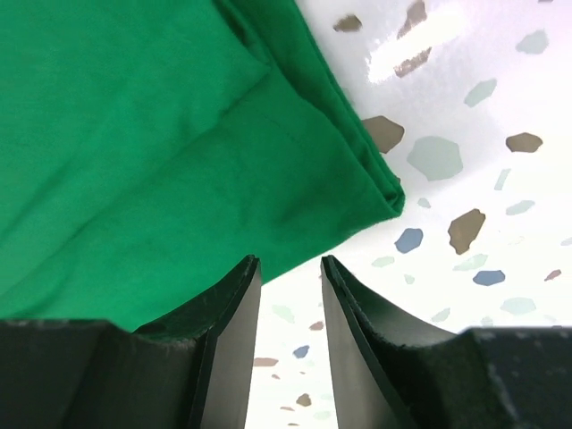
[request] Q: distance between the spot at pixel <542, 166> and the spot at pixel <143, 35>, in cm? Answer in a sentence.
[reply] In the real scene, the spot at pixel <542, 166> and the spot at pixel <143, 35> are separated by 15.8 cm, point to point.
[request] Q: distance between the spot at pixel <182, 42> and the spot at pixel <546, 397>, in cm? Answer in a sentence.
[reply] In the real scene, the spot at pixel <182, 42> and the spot at pixel <546, 397> are separated by 12.6 cm, point to point.
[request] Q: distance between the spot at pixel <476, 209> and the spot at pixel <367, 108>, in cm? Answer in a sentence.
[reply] In the real scene, the spot at pixel <476, 209> and the spot at pixel <367, 108> are separated by 7.0 cm, point to point.
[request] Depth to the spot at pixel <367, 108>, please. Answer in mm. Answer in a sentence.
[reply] The range from the camera to the spot at pixel <367, 108> is 131 mm.
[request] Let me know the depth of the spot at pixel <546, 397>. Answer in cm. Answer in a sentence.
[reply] The spot at pixel <546, 397> has a depth from the camera of 3.0 cm.
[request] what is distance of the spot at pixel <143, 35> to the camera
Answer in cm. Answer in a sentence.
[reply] From the lens, the spot at pixel <143, 35> is about 11.7 cm away.
